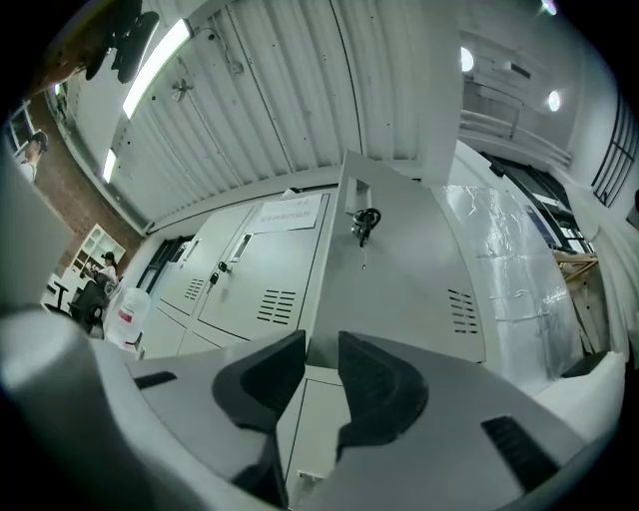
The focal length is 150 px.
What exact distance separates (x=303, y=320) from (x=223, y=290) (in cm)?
22.0

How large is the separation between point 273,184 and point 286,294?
5.174ft

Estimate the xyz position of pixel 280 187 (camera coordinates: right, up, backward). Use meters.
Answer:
(-0.430, 0.723, -1.446)

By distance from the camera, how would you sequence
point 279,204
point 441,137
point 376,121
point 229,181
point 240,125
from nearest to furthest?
1. point 279,204
2. point 441,137
3. point 376,121
4. point 240,125
5. point 229,181

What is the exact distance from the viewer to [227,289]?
317 millimetres

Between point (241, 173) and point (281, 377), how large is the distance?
2.07 metres

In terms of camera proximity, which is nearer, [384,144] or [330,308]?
[330,308]

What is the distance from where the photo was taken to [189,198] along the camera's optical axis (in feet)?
6.45

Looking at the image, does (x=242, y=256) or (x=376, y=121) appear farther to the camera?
(x=376, y=121)

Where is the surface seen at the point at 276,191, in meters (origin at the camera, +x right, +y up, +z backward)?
(-0.467, 0.677, -1.438)

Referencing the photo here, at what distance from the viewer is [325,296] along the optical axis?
126 mm

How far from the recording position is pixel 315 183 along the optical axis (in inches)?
53.47

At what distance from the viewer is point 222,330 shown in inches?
10.06

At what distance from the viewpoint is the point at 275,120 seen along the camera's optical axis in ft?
3.42

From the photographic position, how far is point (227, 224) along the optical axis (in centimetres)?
50.6

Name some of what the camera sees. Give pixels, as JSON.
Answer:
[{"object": "door", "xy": [398, 270]}]

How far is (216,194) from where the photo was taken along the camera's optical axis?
1.85m

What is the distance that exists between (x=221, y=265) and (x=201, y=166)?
211.5cm
